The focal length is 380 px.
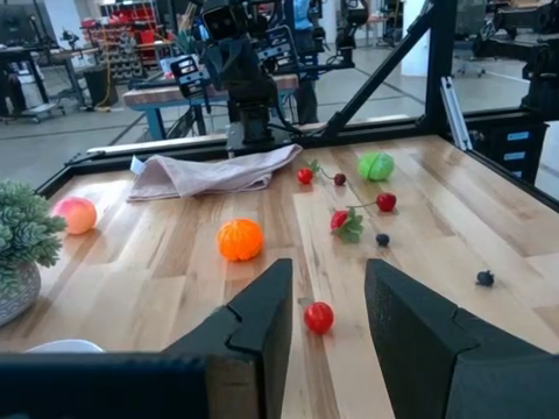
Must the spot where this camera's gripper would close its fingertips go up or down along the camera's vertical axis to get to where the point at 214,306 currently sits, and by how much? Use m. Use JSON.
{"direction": "down", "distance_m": 0.072}

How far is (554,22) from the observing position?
66.0cm

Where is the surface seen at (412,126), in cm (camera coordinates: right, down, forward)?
(26.9, -16.8, 74.7)

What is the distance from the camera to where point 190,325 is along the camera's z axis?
13.53 inches

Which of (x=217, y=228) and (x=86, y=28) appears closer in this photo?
(x=217, y=228)

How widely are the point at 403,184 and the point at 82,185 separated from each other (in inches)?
21.97

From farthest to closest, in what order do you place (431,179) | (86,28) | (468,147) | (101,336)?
(86,28) → (468,147) → (431,179) → (101,336)

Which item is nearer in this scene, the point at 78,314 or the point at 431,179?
the point at 78,314

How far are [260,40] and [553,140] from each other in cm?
316.3

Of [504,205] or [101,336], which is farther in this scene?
[504,205]

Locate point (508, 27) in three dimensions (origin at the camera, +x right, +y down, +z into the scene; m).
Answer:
(0.498, -0.396, 0.788)

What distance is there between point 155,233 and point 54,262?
5.43 inches

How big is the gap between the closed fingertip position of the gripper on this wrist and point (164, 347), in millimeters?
263

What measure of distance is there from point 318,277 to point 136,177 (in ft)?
1.290

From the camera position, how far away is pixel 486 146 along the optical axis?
0.751m

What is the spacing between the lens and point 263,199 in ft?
1.847

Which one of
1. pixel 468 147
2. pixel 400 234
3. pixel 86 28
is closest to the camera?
pixel 400 234

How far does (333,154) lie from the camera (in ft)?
2.323

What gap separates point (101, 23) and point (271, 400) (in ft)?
17.929

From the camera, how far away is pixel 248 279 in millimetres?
393

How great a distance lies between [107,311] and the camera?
37.3 cm

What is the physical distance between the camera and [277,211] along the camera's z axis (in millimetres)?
527

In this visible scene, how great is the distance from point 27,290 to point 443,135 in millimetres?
708

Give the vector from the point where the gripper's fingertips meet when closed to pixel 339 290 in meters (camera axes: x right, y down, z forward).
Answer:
(0.042, 0.058, 0.252)

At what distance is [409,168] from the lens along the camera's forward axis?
2.008ft

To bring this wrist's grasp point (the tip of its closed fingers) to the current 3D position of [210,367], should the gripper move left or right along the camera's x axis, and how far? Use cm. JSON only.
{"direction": "left", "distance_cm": 2.3}

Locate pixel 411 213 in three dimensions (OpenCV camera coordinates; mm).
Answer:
(171, 5, 477)
